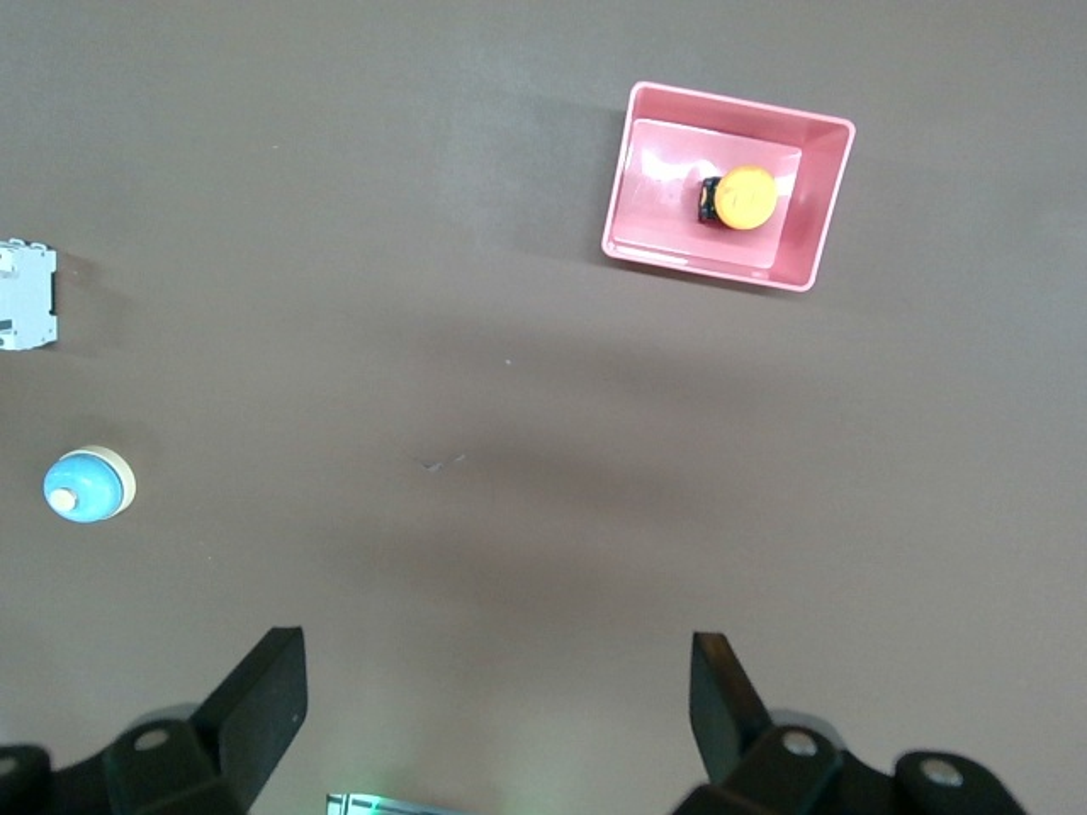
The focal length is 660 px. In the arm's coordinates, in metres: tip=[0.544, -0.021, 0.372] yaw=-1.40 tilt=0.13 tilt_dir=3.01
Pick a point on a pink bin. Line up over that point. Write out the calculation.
Pink bin: at (685, 136)
Going straight down, the gripper lands at: (547, 372)
Offset right in the image ≈ 0.105 m
Offset up in the image ≈ 0.177 m
Image right, in the arm's axes = (cos(yaw), sin(yaw)) = (cos(-1.40), sin(-1.40)) = (0.170, -0.985)
Image up, in the arm's axes = (-sin(yaw), cos(yaw)) = (0.985, 0.170)
Move = offset right × image right + offset up × image up = 0.105 × (0.170, -0.985) + 0.177 × (0.985, 0.170) = (0.192, -0.073) m
Goal = tip + move = (0.544, -0.021) + (0.192, -0.073) = (0.736, -0.094) m
Length of the move = √(0.192² + (-0.073)²) = 0.205 m
Lined up already (within 0.02 m)? 0.205 ≥ 0.02, so no
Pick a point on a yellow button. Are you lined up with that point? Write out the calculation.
Yellow button: at (744, 196)
Going straight down, the gripper lands at: (547, 372)
Offset right in the image ≈ 0.129 m
Offset up in the image ≈ 0.128 m
Image right, in the arm's axes = (cos(yaw), sin(yaw)) = (cos(-1.40), sin(-1.40)) = (0.170, -0.985)
Image up, in the arm's axes = (-sin(yaw), cos(yaw)) = (0.985, 0.170)
Move = offset right × image right + offset up × image up = 0.129 × (0.170, -0.985) + 0.128 × (0.985, 0.170) = (0.148, -0.105) m
Goal = tip + move = (0.544, -0.021) + (0.148, -0.105) = (0.692, -0.126) m
Length of the move = √(0.148² + (-0.105)²) = 0.181 m
Lined up (within 0.02 m)? 0.181 ≥ 0.02, so no
